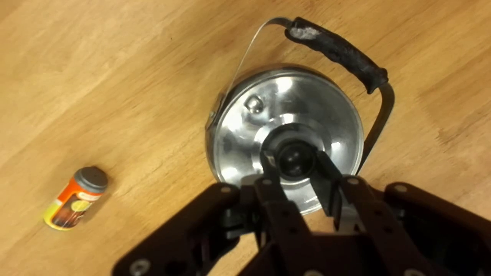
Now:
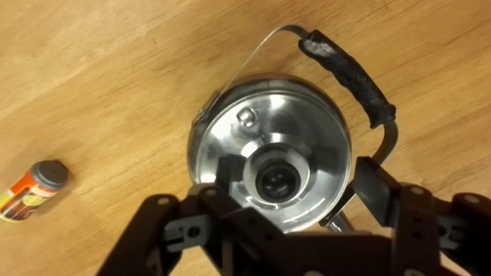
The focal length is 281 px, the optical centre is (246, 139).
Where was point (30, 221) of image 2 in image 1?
[77, 228]
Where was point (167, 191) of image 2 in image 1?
[202, 179]
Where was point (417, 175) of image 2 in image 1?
[434, 125]
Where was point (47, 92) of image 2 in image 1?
[77, 102]
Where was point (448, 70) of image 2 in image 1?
[447, 20]
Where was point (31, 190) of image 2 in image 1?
[78, 195]
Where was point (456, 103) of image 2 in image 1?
[460, 50]
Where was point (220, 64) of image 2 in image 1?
[235, 49]
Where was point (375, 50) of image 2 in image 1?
[377, 12]
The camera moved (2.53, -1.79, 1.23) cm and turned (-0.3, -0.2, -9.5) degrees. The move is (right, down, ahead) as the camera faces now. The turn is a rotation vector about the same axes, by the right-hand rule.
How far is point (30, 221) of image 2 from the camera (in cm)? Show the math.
Match in image 1: (77, 228)
Lens distortion: small
Corrected for the turn = (77, 228) rotated by (0.3, 0.2, 9.5) degrees = (66, 197)
Parallax in x = 66 - 30 = 36 px
Pixels from centre = 66 - 246 = -180 px
Depth = (focal length × move right - pixels from centre × move ahead) / parallax = (281 × 2.53 - (-180) × 1.23) / 36 = (710.93 - (-221.4)) / 36 = 932.33 / 36 = 25.9 cm
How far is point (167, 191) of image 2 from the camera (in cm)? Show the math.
Match in image 1: (202, 179)
Lens distortion: small
Corrected for the turn = (202, 179) rotated by (0.3, 0.2, 9.5) degrees = (197, 170)
Parallax in x = 197 - 167 = 30 px
Pixels from centre = 197 - 246 = -49 px
Depth = (focal length × move right - pixels from centre × move ahead) / parallax = (281 × 2.53 - (-49) × 1.23) / 30 = (710.93 - (-60.27)) / 30 = 771.2 / 30 = 25.7 cm
